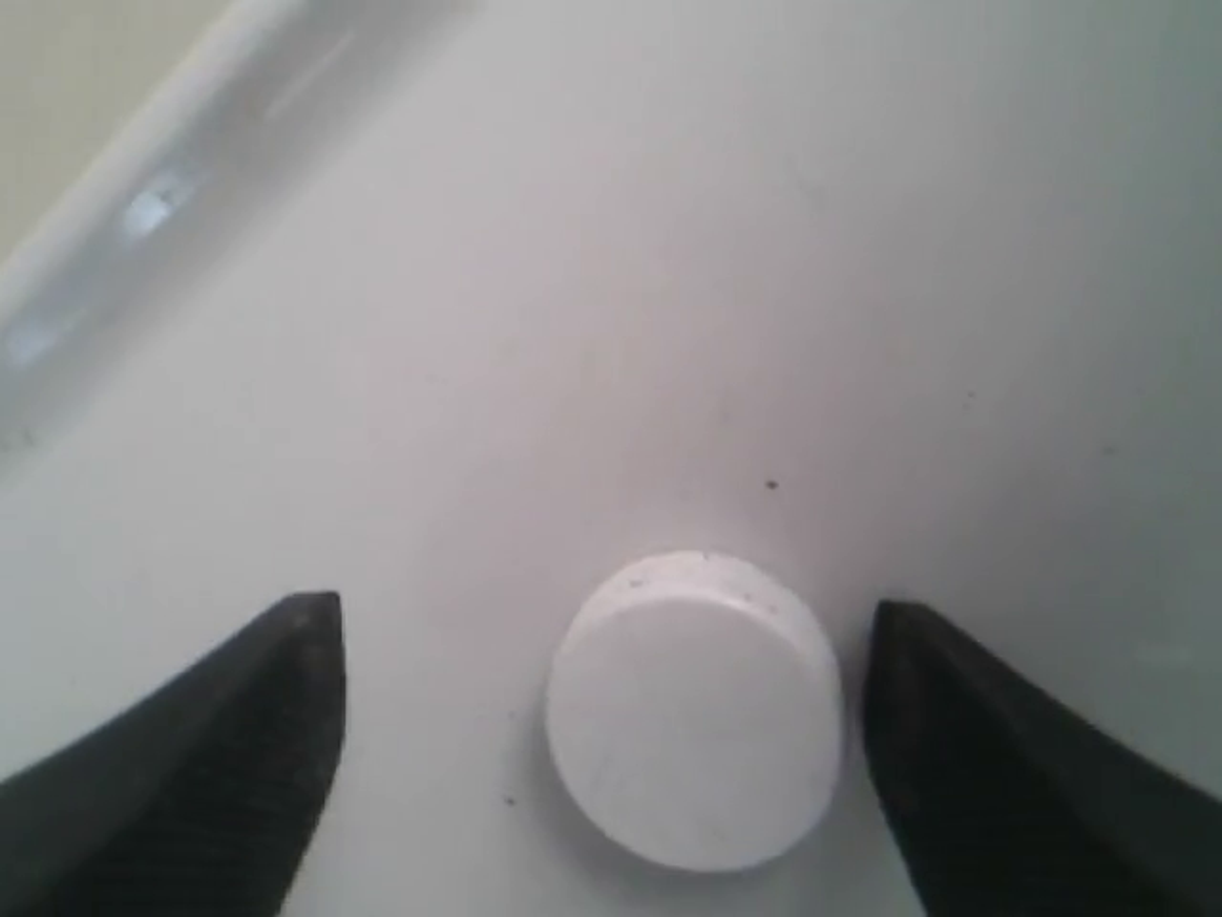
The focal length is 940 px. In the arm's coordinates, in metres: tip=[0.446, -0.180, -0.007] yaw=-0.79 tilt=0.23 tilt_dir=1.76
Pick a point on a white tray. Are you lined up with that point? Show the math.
White tray: pixel (575, 287)
Where the gripper would land: (629, 642)
Gap right in the image ~ -0.011 m
Gap up in the image ~ 0.046 m
Image right, in the arm's axes = (cos(yaw), sin(yaw)) = (cos(-0.79), sin(-0.79)) = (0.704, -0.710)
Image up, in the arm's axes = (-sin(yaw), cos(yaw)) = (0.710, 0.704)
Move = gap right * image right + gap up * image up = -0.011 * (0.704, -0.710) + 0.046 * (0.710, 0.704) = (0.025, 0.040) m
Goal = tip + move = (0.446, -0.180) + (0.025, 0.040) = (0.471, -0.140) m
Length of the move = sqrt(0.025**2 + 0.040**2) = 0.047 m
Lined up (within 0.02 m)? 0.047 >= 0.02, so no
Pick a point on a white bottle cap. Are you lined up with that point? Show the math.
White bottle cap: pixel (692, 713)
Where the gripper would land: (629, 642)
Gap right in the image ~ 0.009 m
Gap up in the image ~ -0.010 m
Image right, in the arm's axes = (cos(yaw), sin(yaw)) = (cos(-0.79), sin(-0.79)) = (0.704, -0.710)
Image up, in the arm's axes = (-sin(yaw), cos(yaw)) = (0.710, 0.704)
Move = gap right * image right + gap up * image up = 0.009 * (0.704, -0.710) + (-0.010) * (0.710, 0.704) = (-0.001, -0.013) m
Goal = tip + move = (0.446, -0.180) + (-0.001, -0.013) = (0.445, -0.193) m
Length of the move = sqrt((-0.001)**2 + (-0.013)**2) = 0.013 m
Lined up (within 0.02 m)? 0.013 < 0.02, so yes
